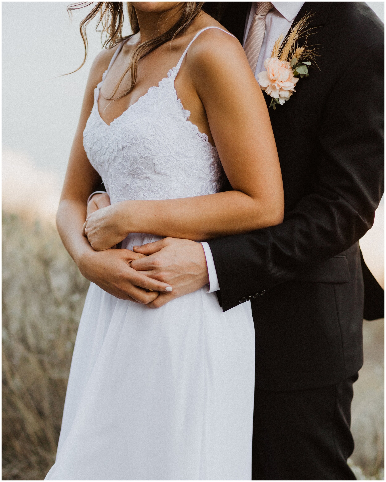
Edge to edge, how wide is the peach carnation seen at x=277, y=79?
1: 7.8 cm
2: 12.7 cm
Answer: 1: 7.8 cm
